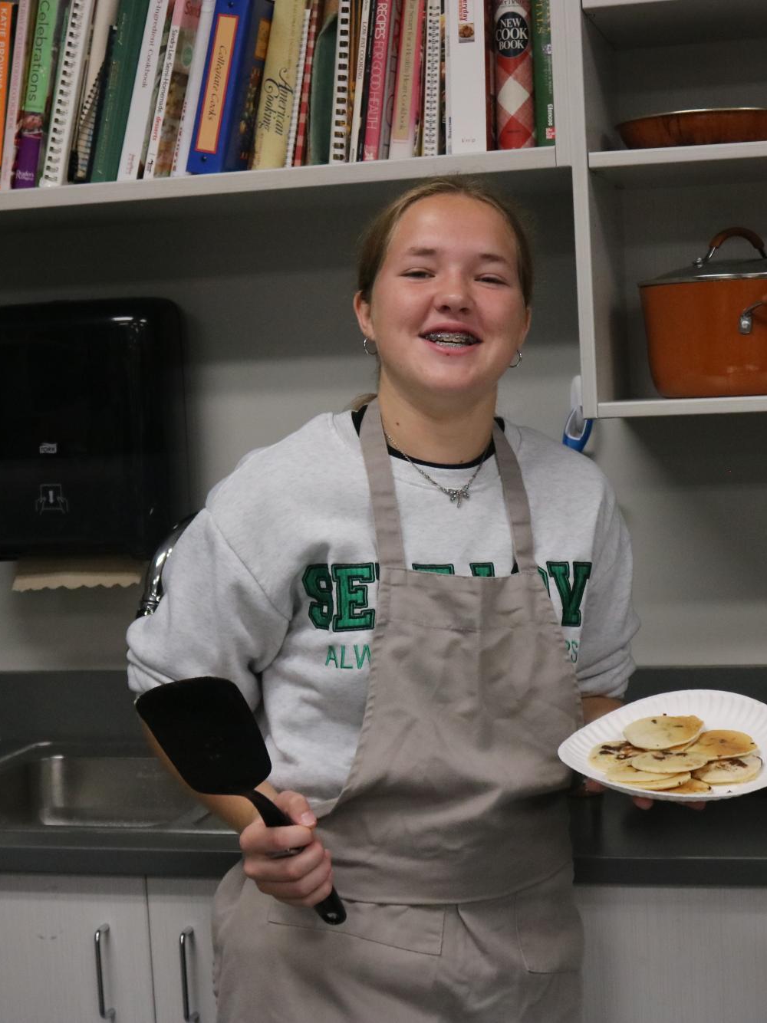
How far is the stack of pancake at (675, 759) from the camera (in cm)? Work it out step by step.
Edge pixels: (588, 757), (760, 756)
True size ≈ 17.2 cm
Size in the image = √((760 - 588)² + (757 - 756)²) = 172 px
Focal length ≈ 1320 px
Distance from the camera = focal length × true size / size in the image = 1320 × 17.2 / 172 = 132.0 cm
